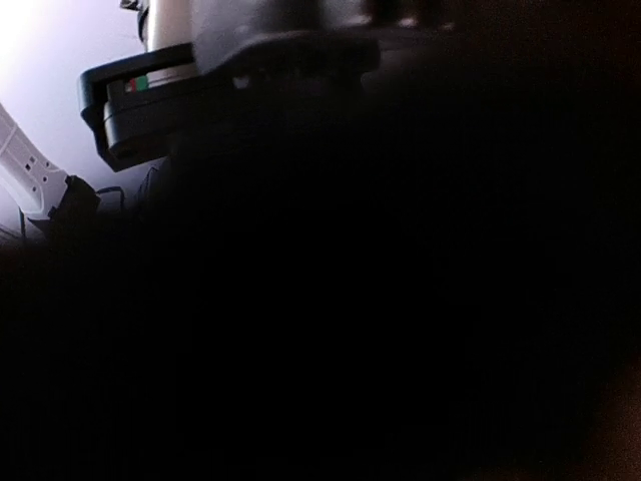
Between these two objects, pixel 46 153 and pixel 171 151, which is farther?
pixel 46 153

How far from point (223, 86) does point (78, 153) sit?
622 mm

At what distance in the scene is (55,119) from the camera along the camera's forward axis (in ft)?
1.50

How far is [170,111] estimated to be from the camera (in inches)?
3.18

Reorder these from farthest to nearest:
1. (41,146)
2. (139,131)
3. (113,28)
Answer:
(41,146) → (113,28) → (139,131)

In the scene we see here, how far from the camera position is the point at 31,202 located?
0.951ft

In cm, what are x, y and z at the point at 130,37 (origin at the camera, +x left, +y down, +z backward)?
(33.3, -34.3, -44.4)

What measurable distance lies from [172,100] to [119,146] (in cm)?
1.9

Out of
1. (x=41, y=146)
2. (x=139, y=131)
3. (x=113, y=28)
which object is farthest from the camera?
(x=41, y=146)

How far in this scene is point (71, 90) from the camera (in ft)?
1.46

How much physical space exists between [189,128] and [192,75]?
0.055 ft

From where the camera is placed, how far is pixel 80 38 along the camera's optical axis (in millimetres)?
404

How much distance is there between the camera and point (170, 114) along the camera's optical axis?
3.18 inches

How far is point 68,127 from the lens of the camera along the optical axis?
0.48m

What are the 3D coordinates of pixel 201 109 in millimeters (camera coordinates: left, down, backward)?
(33, -35, -83)

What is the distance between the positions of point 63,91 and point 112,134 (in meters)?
0.59

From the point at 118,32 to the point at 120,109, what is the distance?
55.8 centimetres

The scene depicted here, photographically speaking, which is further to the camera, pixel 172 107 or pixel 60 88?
pixel 60 88

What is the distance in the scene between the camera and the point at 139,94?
78mm

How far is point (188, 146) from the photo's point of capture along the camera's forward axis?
8.3 cm

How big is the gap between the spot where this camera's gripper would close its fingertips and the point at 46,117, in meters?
0.68

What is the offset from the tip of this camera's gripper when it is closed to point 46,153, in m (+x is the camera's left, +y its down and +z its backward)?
(0.529, -0.214, -0.386)

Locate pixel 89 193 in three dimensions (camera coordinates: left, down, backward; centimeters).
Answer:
(31.6, -5.9, -37.7)

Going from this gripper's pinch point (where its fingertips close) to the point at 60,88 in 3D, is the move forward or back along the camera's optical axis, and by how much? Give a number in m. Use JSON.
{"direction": "forward", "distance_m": 0.342}

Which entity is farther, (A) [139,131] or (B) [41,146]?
(B) [41,146]

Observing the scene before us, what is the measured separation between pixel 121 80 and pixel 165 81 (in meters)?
0.01
